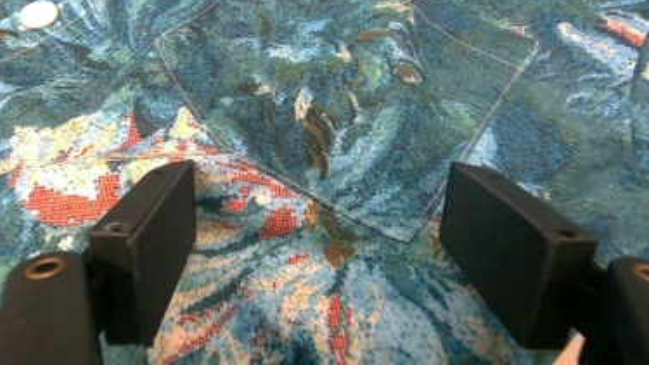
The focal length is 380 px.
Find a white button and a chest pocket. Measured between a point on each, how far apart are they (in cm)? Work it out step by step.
White button: pixel (37, 14), depth: about 13.6 cm
Chest pocket: pixel (348, 96), depth: about 12.0 cm
Gap across the image: about 11.5 cm
Depth gap = 13.6 - 12.0 = 1.6 cm
Straight-line distance = sqrt(gap across the image^2 + depth gap^2) = sqrt(11.5^2 + 1.6^2) = 11.6 cm
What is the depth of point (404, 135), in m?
0.114
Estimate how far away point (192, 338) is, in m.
0.092
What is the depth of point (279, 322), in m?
0.092
